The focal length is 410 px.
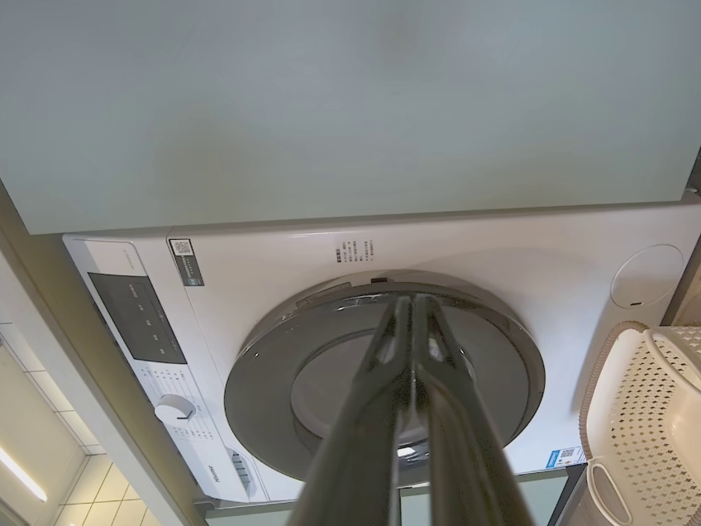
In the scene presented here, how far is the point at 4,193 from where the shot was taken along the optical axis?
46.8 centimetres

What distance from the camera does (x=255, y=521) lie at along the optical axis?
33.05 inches

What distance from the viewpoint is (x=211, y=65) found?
1.295ft

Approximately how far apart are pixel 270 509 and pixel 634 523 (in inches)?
25.40

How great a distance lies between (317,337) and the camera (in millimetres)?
549

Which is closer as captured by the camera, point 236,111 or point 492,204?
point 236,111

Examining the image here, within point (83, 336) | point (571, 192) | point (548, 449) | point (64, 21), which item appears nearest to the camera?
point (64, 21)

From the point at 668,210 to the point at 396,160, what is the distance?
0.364m

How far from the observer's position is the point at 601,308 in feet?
1.812

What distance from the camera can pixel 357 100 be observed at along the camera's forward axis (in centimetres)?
41.0

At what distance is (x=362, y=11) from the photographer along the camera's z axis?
36.7 centimetres

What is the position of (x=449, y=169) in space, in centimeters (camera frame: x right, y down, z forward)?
(11.1, -10.6, 44.6)

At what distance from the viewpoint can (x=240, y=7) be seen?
1.210 ft

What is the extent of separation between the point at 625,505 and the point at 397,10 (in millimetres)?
709

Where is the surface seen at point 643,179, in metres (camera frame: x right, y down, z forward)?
(0.357, -0.102, 0.445)

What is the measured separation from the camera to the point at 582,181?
44.9 centimetres

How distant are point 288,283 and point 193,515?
0.548 metres

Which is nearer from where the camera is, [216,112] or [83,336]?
[216,112]

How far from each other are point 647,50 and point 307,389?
2.074 ft

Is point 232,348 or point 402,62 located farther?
point 232,348

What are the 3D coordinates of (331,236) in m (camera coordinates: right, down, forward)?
(-0.022, -0.032, 0.492)

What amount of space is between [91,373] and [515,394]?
1.958 ft

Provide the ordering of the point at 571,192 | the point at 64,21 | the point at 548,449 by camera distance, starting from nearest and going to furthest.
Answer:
the point at 64,21 → the point at 571,192 → the point at 548,449
